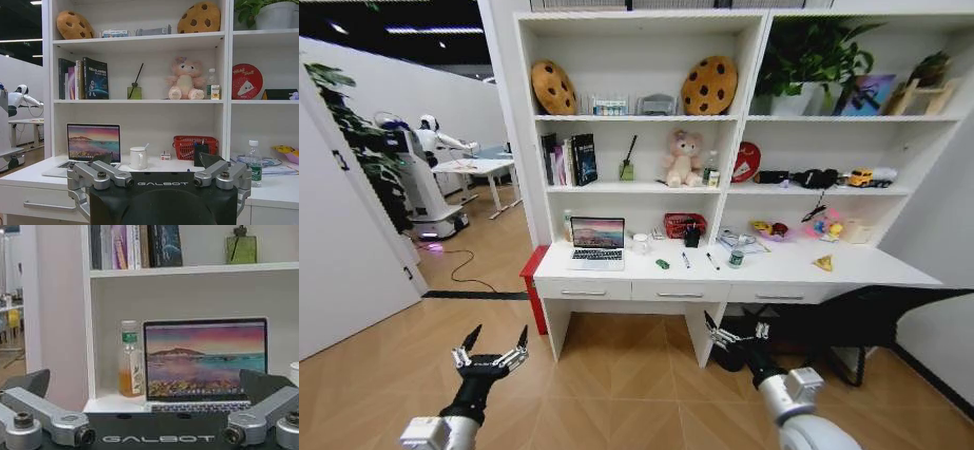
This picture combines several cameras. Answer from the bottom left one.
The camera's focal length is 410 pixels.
How broad is the open silver laptop at column 206, row 359? -> 20.2 cm.
From where this photo was taken, how far away is the open silver laptop at column 206, row 359? -> 99.8 cm.
How long would the open silver laptop at column 206, row 359 be if I held it up to a ruler? -> 30.0 cm.
